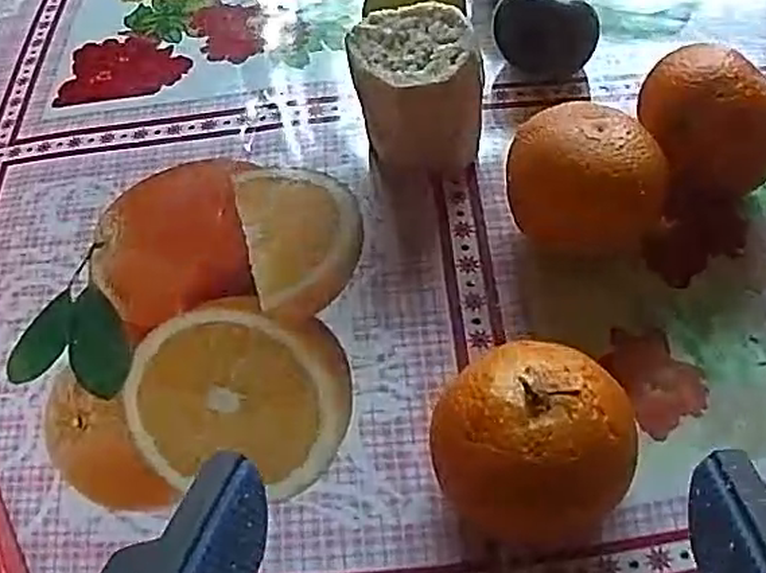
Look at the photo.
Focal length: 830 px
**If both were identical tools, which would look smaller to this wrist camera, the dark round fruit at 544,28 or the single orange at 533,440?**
the dark round fruit

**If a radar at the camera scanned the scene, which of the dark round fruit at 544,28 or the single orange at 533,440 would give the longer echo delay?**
the dark round fruit

